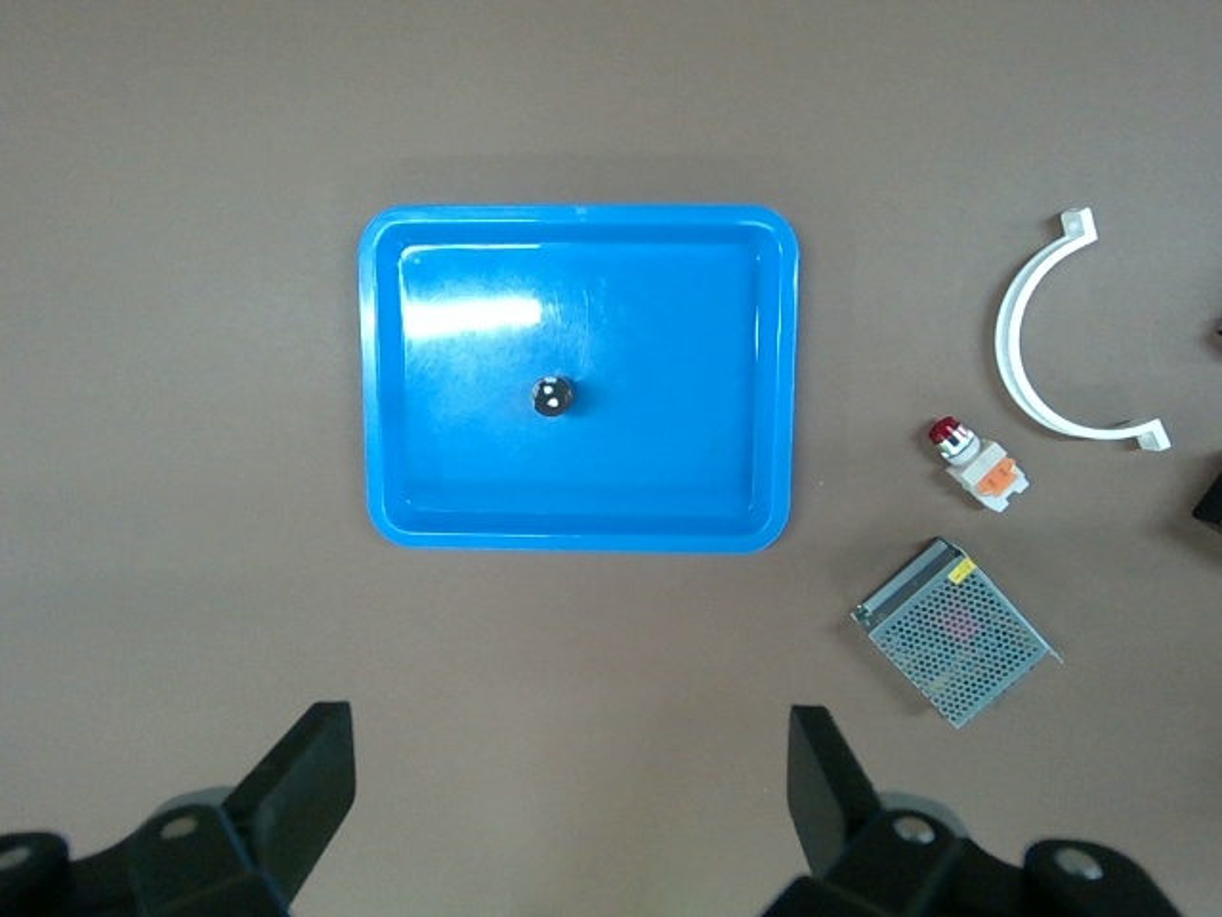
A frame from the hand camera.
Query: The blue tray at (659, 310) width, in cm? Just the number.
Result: 33.1
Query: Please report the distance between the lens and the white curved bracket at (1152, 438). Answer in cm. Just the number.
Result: 56.8
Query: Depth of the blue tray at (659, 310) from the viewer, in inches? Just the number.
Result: 23.1
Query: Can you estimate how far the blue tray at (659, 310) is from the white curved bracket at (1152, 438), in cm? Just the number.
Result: 39.5
